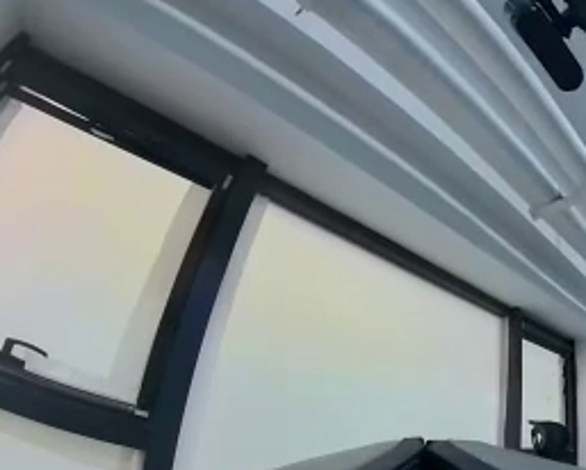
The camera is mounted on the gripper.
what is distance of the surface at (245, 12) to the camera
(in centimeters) approx. 104.0 cm
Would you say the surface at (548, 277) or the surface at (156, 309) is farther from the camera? the surface at (548, 277)
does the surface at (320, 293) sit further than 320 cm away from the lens no
